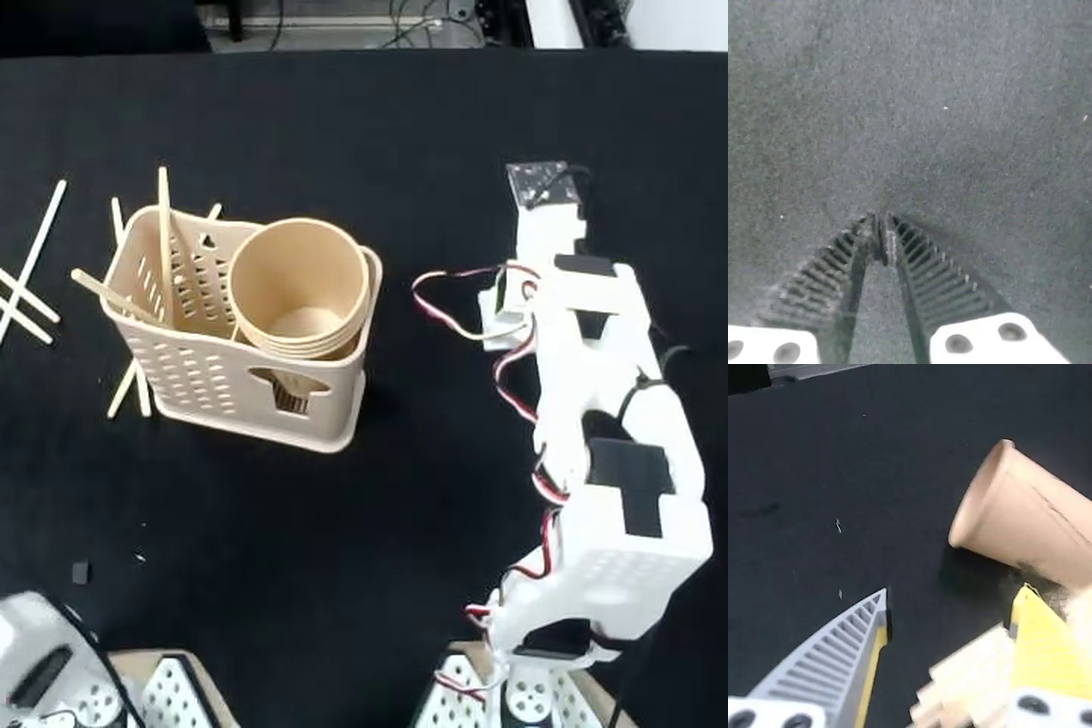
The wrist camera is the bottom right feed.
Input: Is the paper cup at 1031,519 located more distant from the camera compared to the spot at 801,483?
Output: No
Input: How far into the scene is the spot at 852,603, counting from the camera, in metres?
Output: 0.211m
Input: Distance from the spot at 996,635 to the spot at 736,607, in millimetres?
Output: 155mm
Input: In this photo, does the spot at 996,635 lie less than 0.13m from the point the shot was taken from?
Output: No
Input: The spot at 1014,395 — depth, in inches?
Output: 12.9in
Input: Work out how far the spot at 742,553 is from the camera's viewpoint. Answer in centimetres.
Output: 21.5cm
